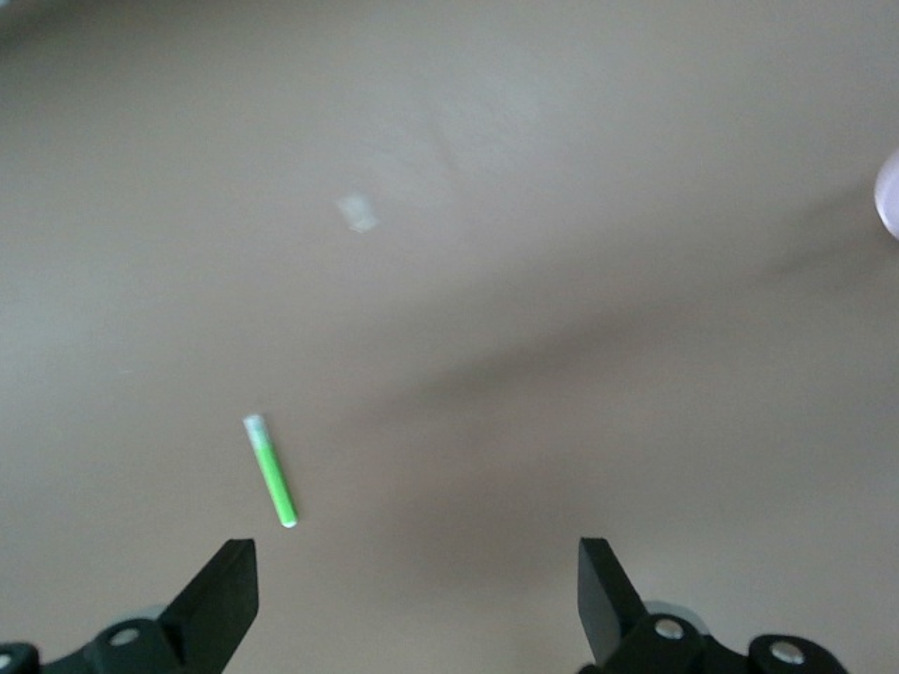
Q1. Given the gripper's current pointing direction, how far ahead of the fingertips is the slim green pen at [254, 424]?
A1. approx. 38.6 cm

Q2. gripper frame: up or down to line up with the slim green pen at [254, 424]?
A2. down

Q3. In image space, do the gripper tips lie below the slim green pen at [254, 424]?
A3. yes

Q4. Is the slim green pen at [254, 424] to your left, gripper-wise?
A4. yes

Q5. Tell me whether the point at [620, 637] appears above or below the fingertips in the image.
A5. below

